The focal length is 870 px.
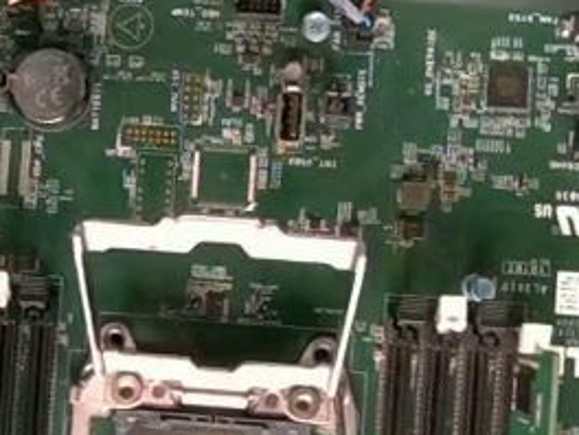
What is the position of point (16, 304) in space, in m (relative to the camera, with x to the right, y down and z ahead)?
(-0.072, 0.023, 0.223)

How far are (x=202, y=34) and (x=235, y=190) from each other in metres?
0.04

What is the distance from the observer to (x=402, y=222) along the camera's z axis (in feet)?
0.77

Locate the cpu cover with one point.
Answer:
(211,233)

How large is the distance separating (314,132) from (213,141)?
0.089 feet

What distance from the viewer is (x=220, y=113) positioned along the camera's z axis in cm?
23.6

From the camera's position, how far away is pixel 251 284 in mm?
233

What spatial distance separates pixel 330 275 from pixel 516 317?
4.9 cm

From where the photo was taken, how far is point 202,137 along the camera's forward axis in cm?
23.5

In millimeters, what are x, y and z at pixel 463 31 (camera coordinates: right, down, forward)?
(46, -50, 240)

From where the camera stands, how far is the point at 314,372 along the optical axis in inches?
8.74

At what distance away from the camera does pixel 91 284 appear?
223 mm

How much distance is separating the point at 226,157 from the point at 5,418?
92 mm

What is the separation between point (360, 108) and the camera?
0.24 m

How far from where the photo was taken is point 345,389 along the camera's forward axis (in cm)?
22.8
